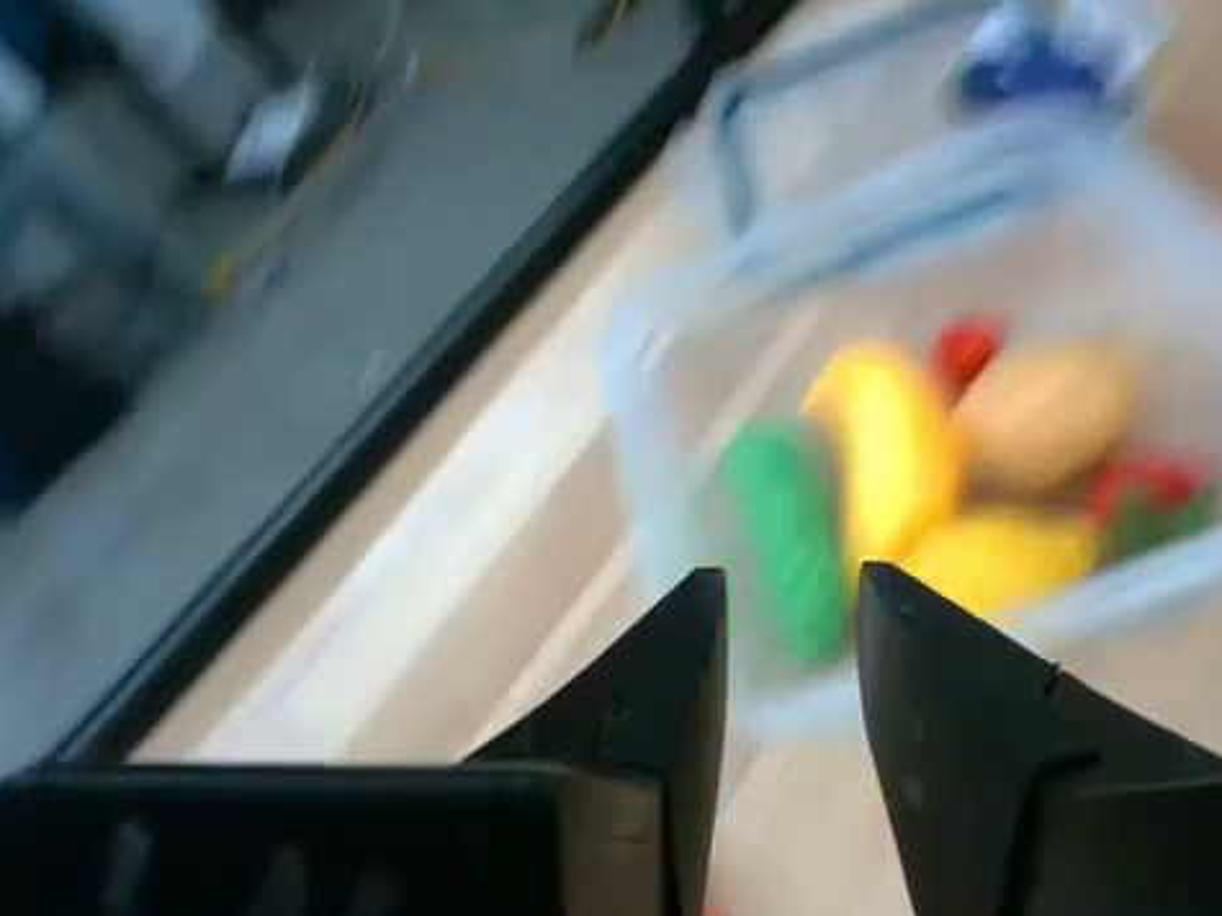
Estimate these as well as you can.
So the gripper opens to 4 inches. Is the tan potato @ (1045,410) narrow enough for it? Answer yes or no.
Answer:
yes
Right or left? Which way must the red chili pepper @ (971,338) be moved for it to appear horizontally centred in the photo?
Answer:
left
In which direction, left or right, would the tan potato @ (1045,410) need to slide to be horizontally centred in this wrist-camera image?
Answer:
left
